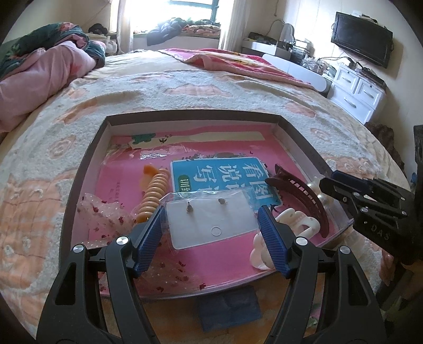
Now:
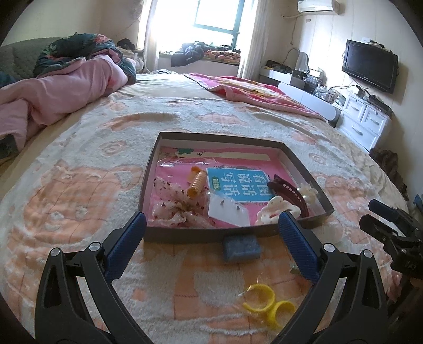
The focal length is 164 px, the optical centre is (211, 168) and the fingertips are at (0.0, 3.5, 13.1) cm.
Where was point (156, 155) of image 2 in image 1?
[101, 151]
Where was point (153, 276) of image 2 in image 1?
out of view
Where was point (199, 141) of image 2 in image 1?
[162, 122]
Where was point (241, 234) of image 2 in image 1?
[227, 292]
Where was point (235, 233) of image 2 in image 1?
[216, 293]
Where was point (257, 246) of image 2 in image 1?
[254, 309]
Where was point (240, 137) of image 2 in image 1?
[222, 110]
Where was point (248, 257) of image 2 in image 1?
[240, 323]
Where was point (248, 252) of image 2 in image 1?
[239, 321]
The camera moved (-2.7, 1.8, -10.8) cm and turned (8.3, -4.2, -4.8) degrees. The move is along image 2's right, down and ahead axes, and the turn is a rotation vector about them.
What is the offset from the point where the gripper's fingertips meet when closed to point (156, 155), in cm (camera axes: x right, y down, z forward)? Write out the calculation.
Same point in image 1: (101, 151)
Lens distortion: too large to triangulate
Depth by eye ≈ 29.9 cm
Right of the camera ≈ -10.3 cm
Down from the camera ≈ -2.6 cm
From the fingertips = (right, down, depth) − fingertips = (-10.3, -2.6, 29.9) − (0.0, 3.5, 13.1) = (-10.3, -6.1, 16.8) cm
Would closing now pinch that exact spot? no
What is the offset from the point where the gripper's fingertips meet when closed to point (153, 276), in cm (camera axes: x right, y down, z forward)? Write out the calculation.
Same point in image 1: out of view, so can't triangulate
Depth by eye ≈ 14.2 cm
Right of the camera ≈ -6.3 cm
Down from the camera ≈ 11.8 cm
From the fingertips = (right, down, depth) − fingertips = (-6.3, 11.8, 14.2) − (0.0, 3.5, 13.1) = (-6.3, 8.3, 1.1) cm
Would closing now pinch that exact spot? no
